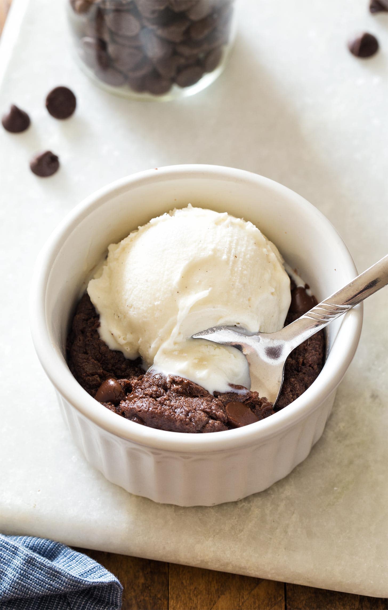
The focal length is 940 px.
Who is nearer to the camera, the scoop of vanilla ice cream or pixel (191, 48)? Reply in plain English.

The scoop of vanilla ice cream is nearer.

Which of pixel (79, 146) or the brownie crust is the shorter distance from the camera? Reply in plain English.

The brownie crust is closer to the camera.

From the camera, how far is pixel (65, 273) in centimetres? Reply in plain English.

I'd say 27 centimetres.

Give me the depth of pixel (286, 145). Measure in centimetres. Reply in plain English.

I'd estimate 35 centimetres.

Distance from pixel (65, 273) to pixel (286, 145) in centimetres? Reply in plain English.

Somewhere around 12 centimetres.

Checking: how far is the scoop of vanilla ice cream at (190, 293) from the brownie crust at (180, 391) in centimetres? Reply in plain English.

They're about 3 centimetres apart.

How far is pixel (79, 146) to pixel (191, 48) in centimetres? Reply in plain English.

Close to 6 centimetres.

